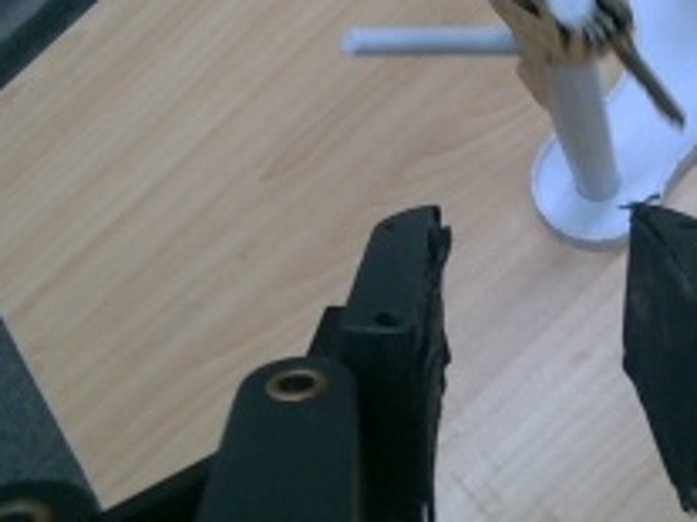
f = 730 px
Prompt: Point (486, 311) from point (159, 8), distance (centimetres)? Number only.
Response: 27.6

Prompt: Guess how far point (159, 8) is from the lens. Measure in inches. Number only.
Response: 17.8

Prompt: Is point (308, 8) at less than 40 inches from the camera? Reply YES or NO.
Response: YES.

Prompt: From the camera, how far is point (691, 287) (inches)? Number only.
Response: 3.0

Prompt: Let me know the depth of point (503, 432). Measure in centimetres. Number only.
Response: 30.9

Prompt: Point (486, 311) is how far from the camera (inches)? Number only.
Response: 12.8

